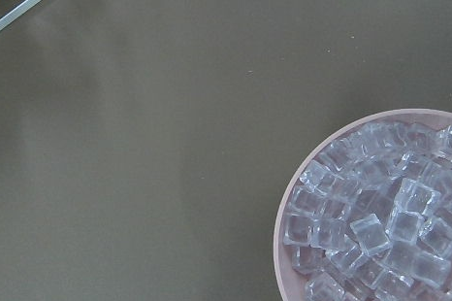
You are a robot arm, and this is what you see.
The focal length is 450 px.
<question>Figure out the length of the glassy ice cube at [414, 196].
A. 32 millimetres
B. 16 millimetres
C. 9 millimetres</question>
<answer>A.</answer>
<question>Hey, how wide's the glassy ice cube at [414, 196]?
A. 22 millimetres
B. 6 millimetres
C. 11 millimetres</question>
<answer>A.</answer>
